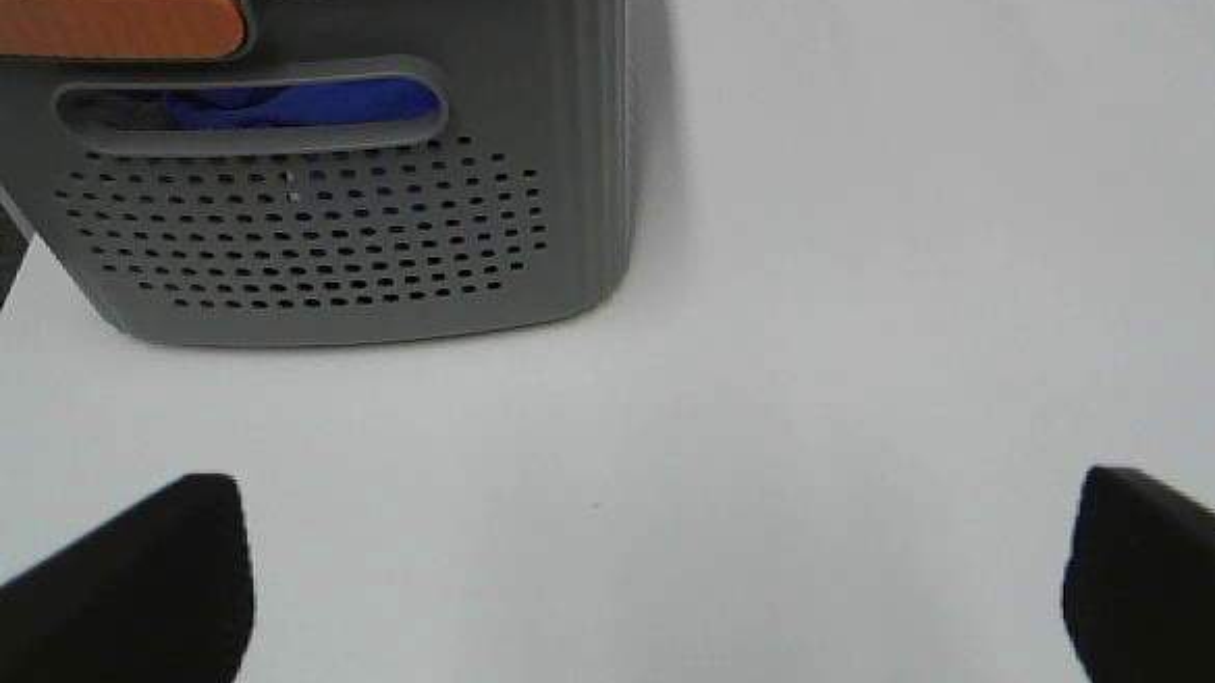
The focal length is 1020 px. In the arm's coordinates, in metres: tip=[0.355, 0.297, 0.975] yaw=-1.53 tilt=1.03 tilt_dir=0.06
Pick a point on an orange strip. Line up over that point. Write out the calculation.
Orange strip: pixel (115, 13)
Where the gripper would land: below the picture
Gap right in the picture: about -0.151 m
Gap up in the picture: about 0.182 m
Picture right, in the arm's axes = (cos(yaw), sin(yaw)) = (cos(-1.53), sin(-1.53)) = (0.041, -0.999)
Picture up, in the arm's axes = (-sin(yaw), cos(yaw)) = (0.999, 0.041)
Move = gap right * picture right + gap up * picture up = -0.151 * (0.041, -0.999) + 0.182 * (0.999, 0.041) = (0.176, 0.158) m
Goal = tip + move = (0.355, 0.297) + (0.176, 0.158) = (0.531, 0.455) m
Distance to move = sqrt(0.176^2 + 0.158^2) = 0.237 m
Lined up before moving (within 0.02 m)? 0.237 >= 0.02, so no
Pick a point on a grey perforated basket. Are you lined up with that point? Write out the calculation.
Grey perforated basket: pixel (352, 227)
Where the gripper would land: below the picture
Gap right in the picture: about -0.114 m
Gap up in the picture: about 0.195 m
Picture right, in the arm's axes = (cos(yaw), sin(yaw)) = (cos(-1.53), sin(-1.53)) = (0.041, -0.999)
Picture up, in the arm's axes = (-sin(yaw), cos(yaw)) = (0.999, 0.041)
Move = gap right * picture right + gap up * picture up = -0.114 * (0.041, -0.999) + 0.195 * (0.999, 0.041) = (0.190, 0.122) m
Goal = tip + move = (0.355, 0.297) + (0.190, 0.122) = (0.545, 0.419) m
Distance to move = sqrt(0.190^2 + 0.122^2) = 0.226 m
Lined up (within 0.02 m)? 0.226 >= 0.02, so no
